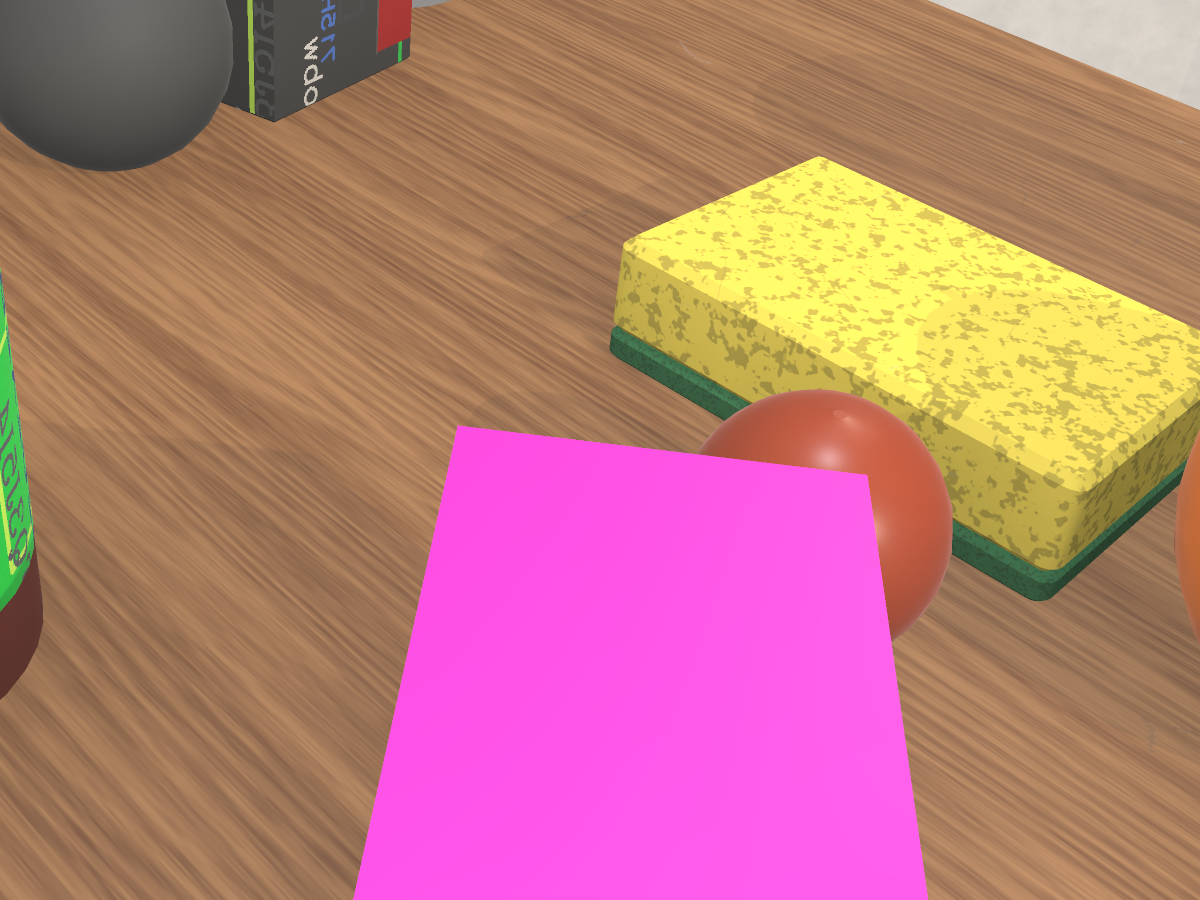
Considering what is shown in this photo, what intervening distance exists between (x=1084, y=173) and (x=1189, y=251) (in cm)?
4.3

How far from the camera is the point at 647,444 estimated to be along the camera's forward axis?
0.296m

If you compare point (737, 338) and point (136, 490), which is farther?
point (737, 338)

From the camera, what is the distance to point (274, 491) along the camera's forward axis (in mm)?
272

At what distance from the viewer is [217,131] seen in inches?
15.01

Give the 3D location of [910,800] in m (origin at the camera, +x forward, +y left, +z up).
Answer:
(0.142, -0.028, -0.032)

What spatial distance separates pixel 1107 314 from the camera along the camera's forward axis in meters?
0.301

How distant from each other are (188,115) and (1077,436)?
19.8 cm

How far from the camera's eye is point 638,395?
30.9 cm

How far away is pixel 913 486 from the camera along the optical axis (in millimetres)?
230

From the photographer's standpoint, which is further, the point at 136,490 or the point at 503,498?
the point at 136,490

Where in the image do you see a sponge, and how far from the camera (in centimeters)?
(933, 343), 28.5 centimeters

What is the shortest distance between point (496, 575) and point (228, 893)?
2.87 inches

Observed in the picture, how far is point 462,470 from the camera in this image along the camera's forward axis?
174 millimetres

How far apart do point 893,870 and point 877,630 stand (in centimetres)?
3.1

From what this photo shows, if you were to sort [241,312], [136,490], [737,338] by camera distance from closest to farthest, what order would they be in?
1. [136,490]
2. [737,338]
3. [241,312]

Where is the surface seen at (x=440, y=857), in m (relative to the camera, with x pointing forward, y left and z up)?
(0.131, 0.013, -0.034)

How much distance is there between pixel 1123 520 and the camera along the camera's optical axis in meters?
0.284
